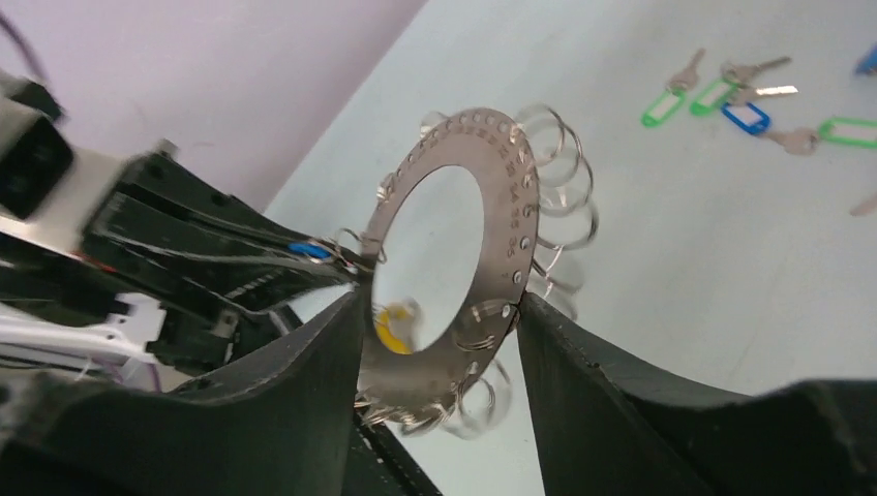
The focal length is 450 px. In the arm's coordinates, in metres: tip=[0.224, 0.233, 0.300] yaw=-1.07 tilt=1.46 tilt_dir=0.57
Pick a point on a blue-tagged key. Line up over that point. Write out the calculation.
Blue-tagged key: pixel (747, 116)
Going straight down, the gripper lands at: (460, 315)
Offset right in the image ≈ 0.170 m
Offset up in the image ≈ 0.256 m
Image right, in the arm's axes = (cos(yaw), sin(yaw)) = (cos(-1.07), sin(-1.07)) = (0.480, -0.877)
Image up, in the arm's axes = (-sin(yaw), cos(yaw)) = (0.877, 0.480)
Move = offset right * image right + offset up * image up = 0.170 * (0.480, -0.877) + 0.256 * (0.877, 0.480) = (0.306, -0.026) m
New position = tip + move = (0.224, 0.233) + (0.306, -0.026) = (0.530, 0.207) m
Distance to move = sqrt(0.306^2 + (-0.026)^2) = 0.307 m
Already lined up (within 0.02 m)? 0.307 >= 0.02, so no
